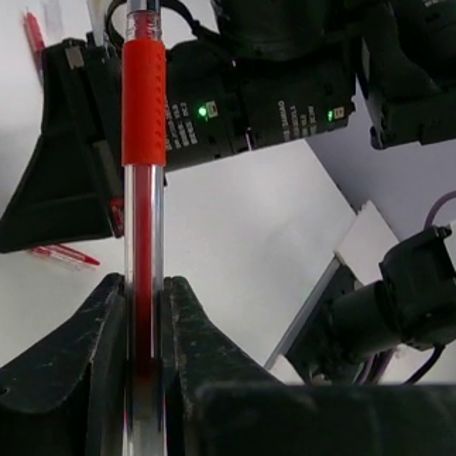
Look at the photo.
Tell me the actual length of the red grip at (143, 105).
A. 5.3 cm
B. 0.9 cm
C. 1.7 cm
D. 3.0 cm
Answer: D.
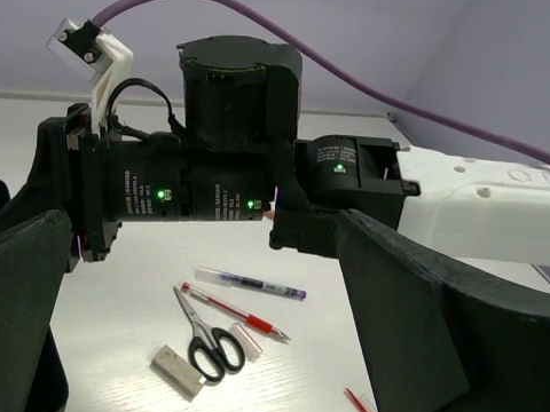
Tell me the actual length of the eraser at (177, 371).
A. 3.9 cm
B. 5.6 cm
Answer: B.
